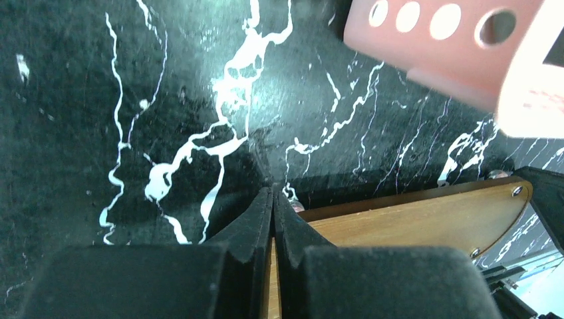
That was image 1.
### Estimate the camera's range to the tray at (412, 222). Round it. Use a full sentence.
Relative to the camera, the tray at (412, 222) sits at a depth of 8 inches.

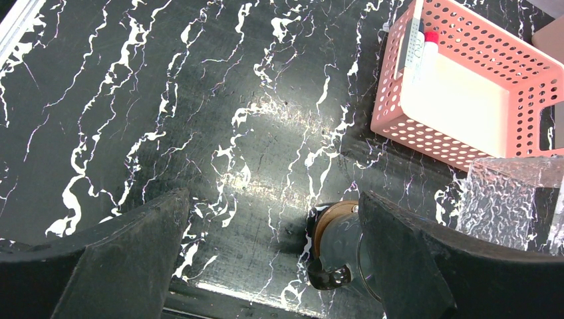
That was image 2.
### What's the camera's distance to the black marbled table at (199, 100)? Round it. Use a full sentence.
The photo places the black marbled table at (199, 100) at a depth of 14 inches.

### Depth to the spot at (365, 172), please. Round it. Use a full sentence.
Looking through the camera, the spot at (365, 172) is about 16 inches away.

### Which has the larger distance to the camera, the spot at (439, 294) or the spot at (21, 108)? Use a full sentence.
Of the spot at (439, 294) and the spot at (21, 108), the one farther from the camera is the spot at (21, 108).

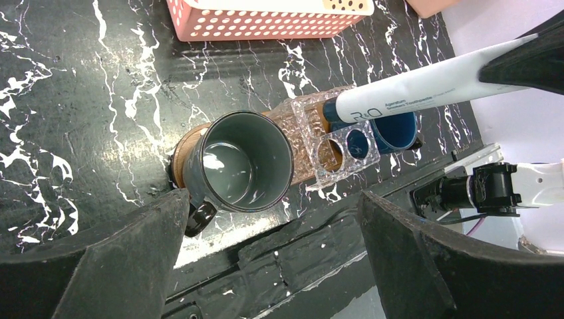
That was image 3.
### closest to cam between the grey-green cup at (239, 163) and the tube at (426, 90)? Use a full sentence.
In the depth comparison of the grey-green cup at (239, 163) and the tube at (426, 90), the closer one is the tube.

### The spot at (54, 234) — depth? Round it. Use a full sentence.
From the lens, the spot at (54, 234) is about 10 inches away.

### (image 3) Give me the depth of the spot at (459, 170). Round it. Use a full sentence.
The distance from the camera to the spot at (459, 170) is 25 inches.

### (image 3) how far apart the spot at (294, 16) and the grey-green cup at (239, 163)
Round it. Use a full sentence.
The spot at (294, 16) and the grey-green cup at (239, 163) sit about 8 inches from each other.

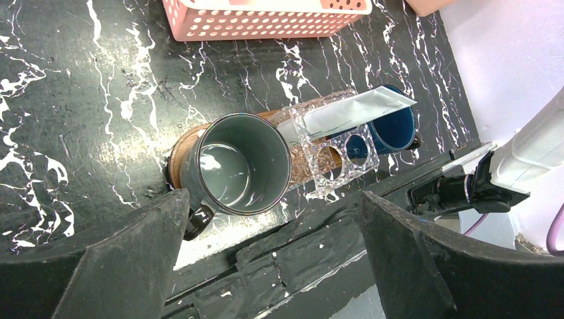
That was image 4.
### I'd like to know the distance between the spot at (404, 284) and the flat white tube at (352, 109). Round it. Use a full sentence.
Going straight from the spot at (404, 284) to the flat white tube at (352, 109) covers 7 inches.

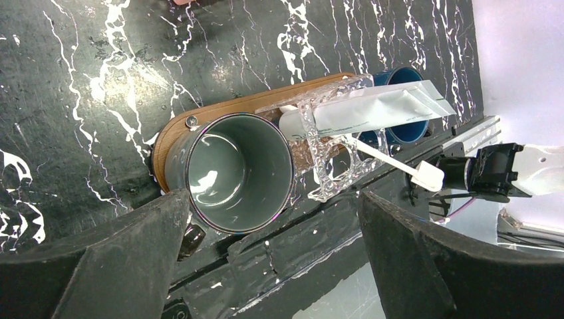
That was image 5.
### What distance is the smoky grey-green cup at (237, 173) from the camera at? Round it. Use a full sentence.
The distance between the lens and the smoky grey-green cup at (237, 173) is 12 inches.

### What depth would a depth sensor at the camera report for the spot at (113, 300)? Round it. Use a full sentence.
The camera sees the spot at (113, 300) at a depth of 3 inches.

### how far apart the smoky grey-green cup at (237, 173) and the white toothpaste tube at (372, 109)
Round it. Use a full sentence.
Taking depth into account, the smoky grey-green cup at (237, 173) and the white toothpaste tube at (372, 109) are 6 inches apart.

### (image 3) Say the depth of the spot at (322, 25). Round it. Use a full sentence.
In camera coordinates, the spot at (322, 25) has a depth of 17 inches.

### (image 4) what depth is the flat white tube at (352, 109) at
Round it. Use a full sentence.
The camera's distance to the flat white tube at (352, 109) comes out to 10 inches.

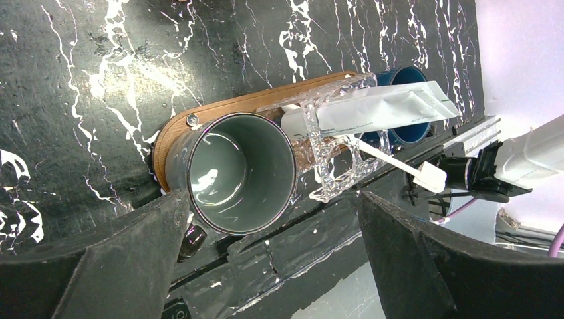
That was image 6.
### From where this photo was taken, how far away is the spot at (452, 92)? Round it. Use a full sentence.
The spot at (452, 92) is at a depth of 23 inches.

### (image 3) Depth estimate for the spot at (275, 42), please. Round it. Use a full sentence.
Judging by eye, the spot at (275, 42) is 17 inches from the camera.

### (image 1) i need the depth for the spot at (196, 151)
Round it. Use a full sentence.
The camera's distance to the spot at (196, 151) comes out to 5 inches.

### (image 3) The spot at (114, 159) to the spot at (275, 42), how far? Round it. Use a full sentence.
Taking depth into account, the spot at (114, 159) and the spot at (275, 42) are 11 inches apart.

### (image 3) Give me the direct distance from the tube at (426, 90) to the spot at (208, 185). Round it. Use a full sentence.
Between the tube at (426, 90) and the spot at (208, 185), the distance is 7 inches.

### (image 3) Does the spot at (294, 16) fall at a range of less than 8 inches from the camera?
Nope

